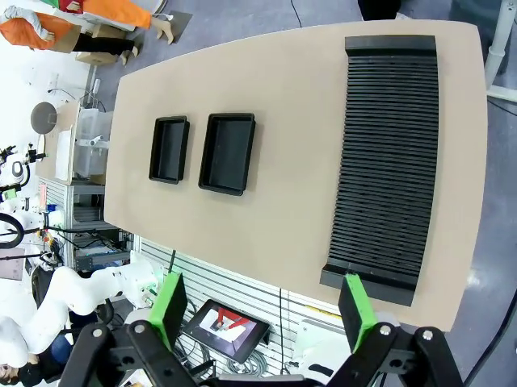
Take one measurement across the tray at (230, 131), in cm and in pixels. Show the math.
Real size: about 19.2 cm
Edges: (221, 192), (233, 113)
Apparent size = sqrt((233 - 221)^2 + (192 - 113)^2) = 80 px
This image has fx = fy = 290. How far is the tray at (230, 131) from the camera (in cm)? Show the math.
Depth = focal length * real size / apparent size = 290 * 19.2 / 80 = 69.6 cm
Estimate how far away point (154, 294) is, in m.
1.05
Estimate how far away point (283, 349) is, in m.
0.77
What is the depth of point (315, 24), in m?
1.45
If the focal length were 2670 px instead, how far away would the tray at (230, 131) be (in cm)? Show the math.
Depth = focal length * real size / apparent size = 2670 * 19.2 / 80 = 640.8 cm
